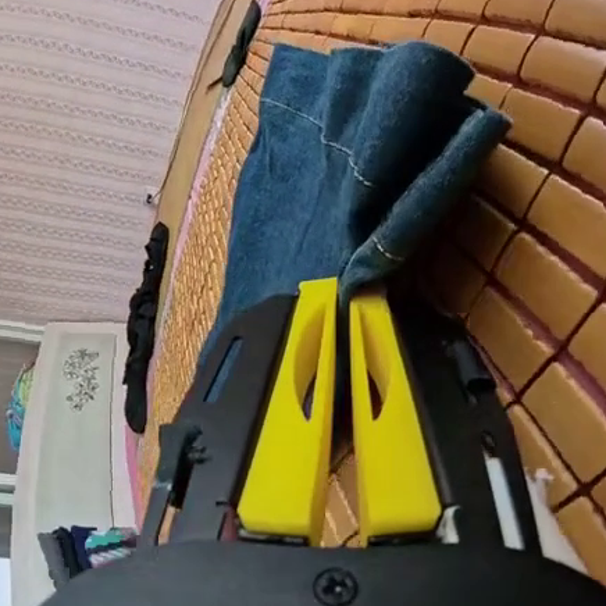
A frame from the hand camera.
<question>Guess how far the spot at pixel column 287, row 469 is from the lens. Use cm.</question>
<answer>Roughly 6.8 centimetres from the viewpoint.</answer>
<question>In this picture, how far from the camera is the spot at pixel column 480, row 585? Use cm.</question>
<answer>Looks like 4.3 centimetres.</answer>
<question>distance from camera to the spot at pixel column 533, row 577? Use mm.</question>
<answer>That's 42 millimetres.</answer>
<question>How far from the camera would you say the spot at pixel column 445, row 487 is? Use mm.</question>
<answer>I'd say 62 millimetres.</answer>
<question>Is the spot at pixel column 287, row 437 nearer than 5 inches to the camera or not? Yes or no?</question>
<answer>Yes</answer>
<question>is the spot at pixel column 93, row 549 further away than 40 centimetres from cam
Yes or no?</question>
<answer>Yes</answer>
